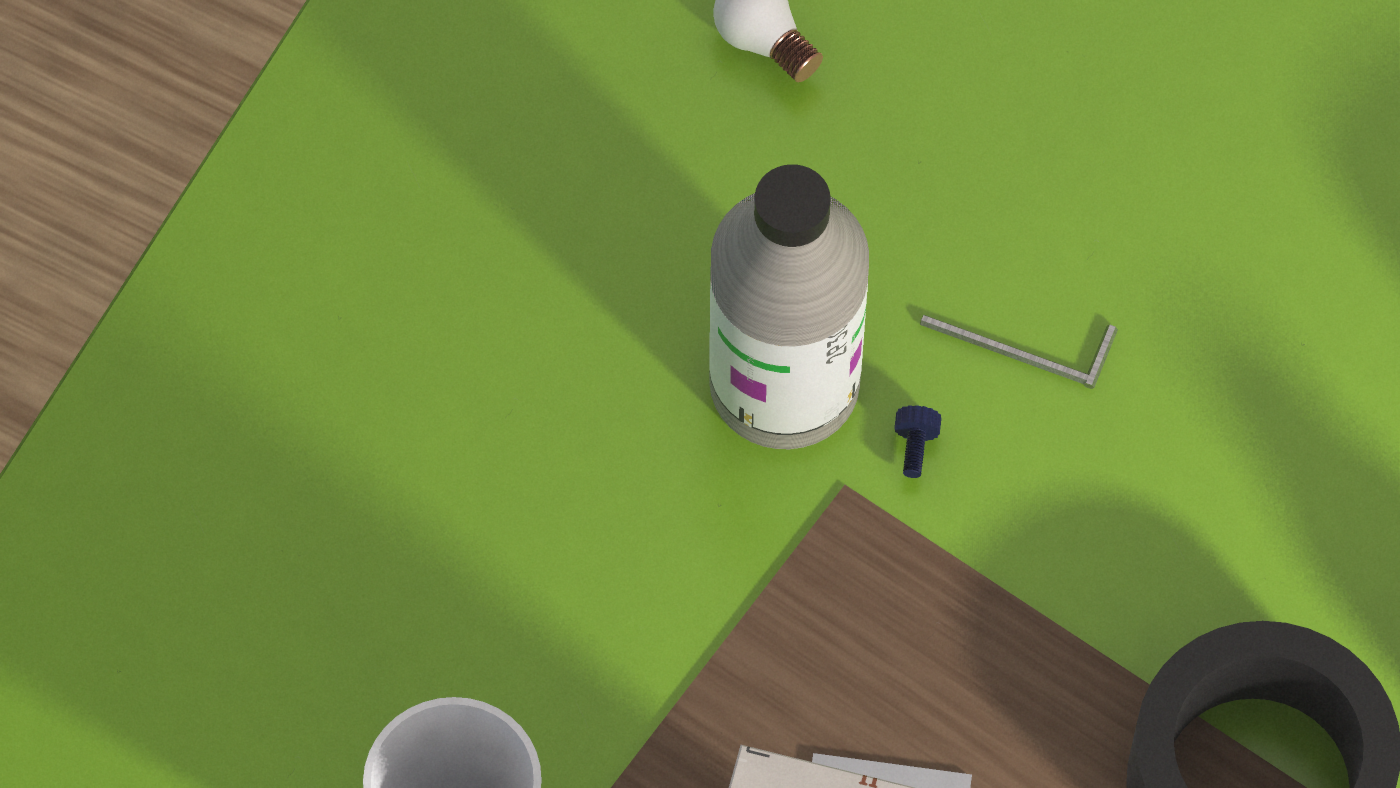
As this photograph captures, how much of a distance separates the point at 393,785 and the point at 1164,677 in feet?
1.03

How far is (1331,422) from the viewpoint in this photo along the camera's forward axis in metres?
2.19

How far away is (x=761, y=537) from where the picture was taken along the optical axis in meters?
2.17

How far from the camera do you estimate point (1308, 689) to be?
6.930ft

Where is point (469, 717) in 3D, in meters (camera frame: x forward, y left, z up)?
(2.030, 0.090, -0.127)

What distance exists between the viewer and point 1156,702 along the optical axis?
2086mm

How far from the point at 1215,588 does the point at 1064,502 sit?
0.07 metres

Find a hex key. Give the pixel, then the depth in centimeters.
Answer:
[1029, 357], 219.9 centimeters

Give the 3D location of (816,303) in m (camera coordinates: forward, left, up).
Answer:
(2.071, -0.047, 0.036)

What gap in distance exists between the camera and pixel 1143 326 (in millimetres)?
2210

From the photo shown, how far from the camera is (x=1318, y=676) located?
6.874 ft

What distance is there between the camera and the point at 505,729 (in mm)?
2024

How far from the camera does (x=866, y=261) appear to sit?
2.09 m

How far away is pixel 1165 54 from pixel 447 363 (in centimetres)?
34.4

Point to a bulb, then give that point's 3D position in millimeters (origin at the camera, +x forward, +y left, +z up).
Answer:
(767, 34), at (2239, -29, 155)

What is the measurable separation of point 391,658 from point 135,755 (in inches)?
4.43
